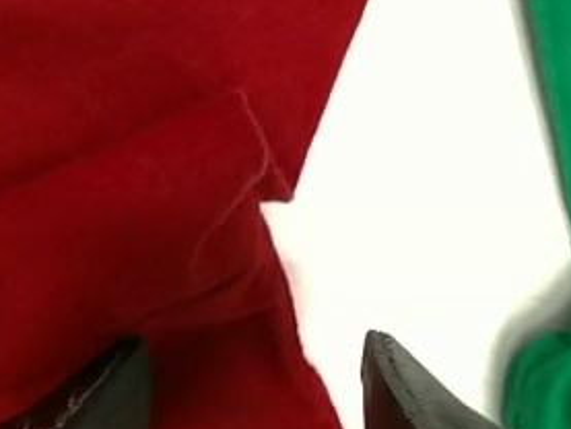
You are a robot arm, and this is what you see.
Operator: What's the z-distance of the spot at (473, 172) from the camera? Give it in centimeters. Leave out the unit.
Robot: 18.0
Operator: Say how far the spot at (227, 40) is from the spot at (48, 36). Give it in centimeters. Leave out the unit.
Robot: 3.2
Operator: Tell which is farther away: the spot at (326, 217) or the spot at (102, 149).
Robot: spot at (326, 217)
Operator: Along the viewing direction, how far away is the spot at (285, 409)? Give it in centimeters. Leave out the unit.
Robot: 16.8
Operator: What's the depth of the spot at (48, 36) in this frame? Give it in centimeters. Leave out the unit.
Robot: 14.0
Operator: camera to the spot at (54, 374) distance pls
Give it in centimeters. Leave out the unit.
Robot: 14.7
